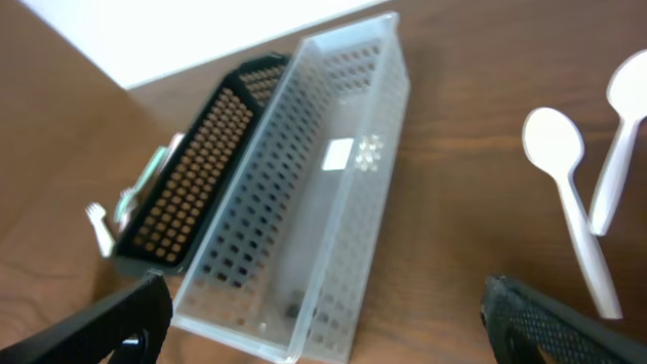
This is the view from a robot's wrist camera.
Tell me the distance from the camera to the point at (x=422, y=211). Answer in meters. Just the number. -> 0.298
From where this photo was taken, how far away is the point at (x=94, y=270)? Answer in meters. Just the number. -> 0.488
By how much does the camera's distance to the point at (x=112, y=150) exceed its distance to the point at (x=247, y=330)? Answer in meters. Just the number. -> 0.425
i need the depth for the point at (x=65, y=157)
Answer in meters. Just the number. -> 0.861
